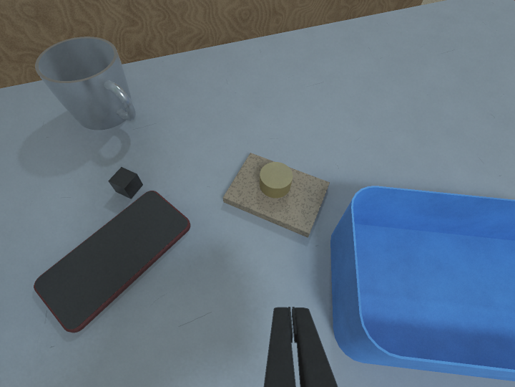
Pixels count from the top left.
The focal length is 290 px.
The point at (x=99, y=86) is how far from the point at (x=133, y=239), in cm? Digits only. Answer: 19
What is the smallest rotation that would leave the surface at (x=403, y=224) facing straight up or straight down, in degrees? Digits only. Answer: 90
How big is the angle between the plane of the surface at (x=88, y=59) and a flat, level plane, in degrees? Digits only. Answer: 86
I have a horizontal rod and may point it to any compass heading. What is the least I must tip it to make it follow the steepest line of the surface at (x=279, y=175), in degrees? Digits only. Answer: 0
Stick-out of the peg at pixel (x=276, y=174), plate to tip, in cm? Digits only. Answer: 2
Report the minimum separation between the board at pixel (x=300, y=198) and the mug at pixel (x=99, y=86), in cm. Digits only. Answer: 15
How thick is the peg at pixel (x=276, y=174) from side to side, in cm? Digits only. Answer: 4
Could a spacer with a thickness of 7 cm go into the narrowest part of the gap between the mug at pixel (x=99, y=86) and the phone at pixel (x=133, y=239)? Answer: yes
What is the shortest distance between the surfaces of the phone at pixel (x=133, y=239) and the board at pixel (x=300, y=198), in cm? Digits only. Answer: 5
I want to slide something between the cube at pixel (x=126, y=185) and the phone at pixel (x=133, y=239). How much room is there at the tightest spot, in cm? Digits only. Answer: 1
